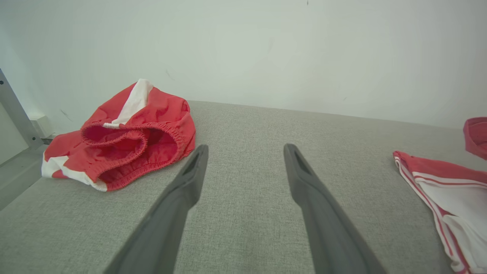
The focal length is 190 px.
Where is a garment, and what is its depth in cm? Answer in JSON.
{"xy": [134, 138], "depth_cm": 22.8}
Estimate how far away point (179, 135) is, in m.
0.248
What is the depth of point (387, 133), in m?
0.374
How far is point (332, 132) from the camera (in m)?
0.351
